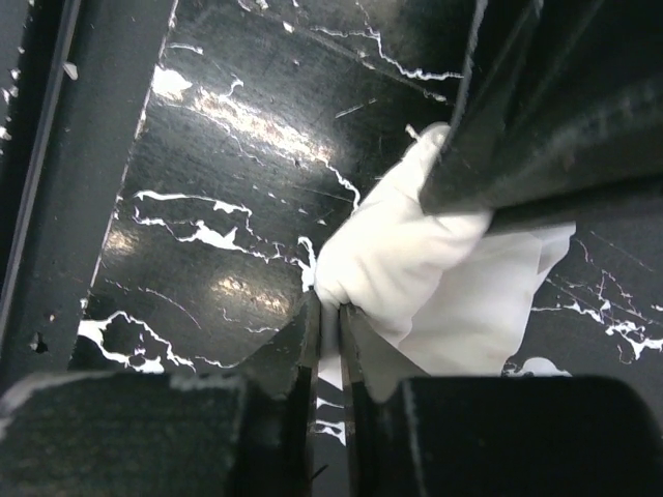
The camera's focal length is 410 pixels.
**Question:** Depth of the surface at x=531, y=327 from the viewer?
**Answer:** 158 mm

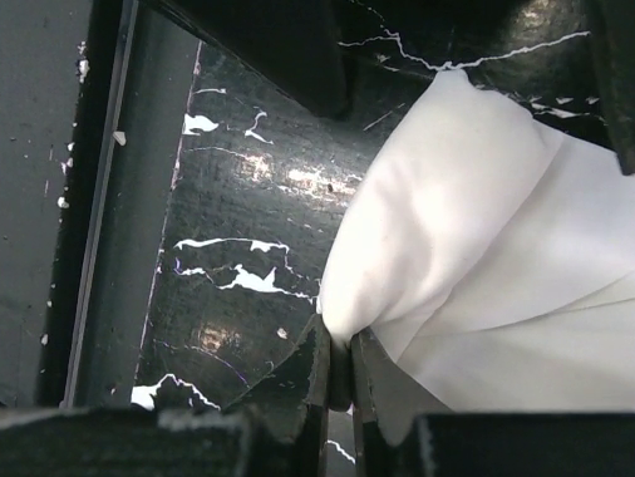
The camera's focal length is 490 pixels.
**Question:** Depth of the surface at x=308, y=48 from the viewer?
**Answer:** 129 mm

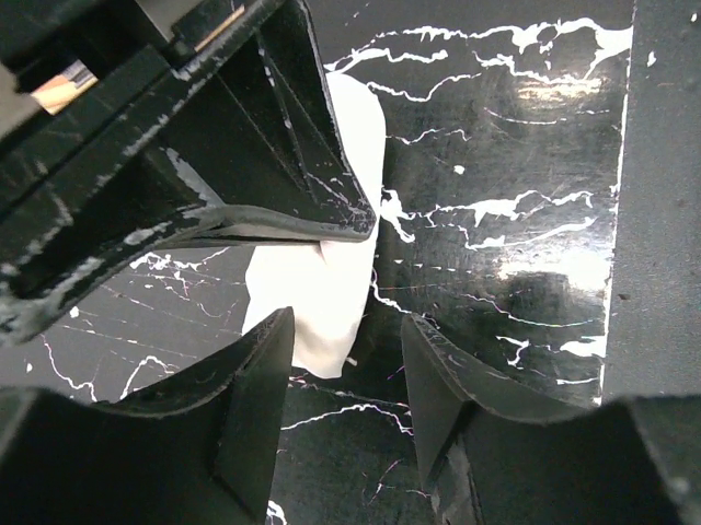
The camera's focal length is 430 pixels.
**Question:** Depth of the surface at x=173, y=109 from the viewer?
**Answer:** 70 mm

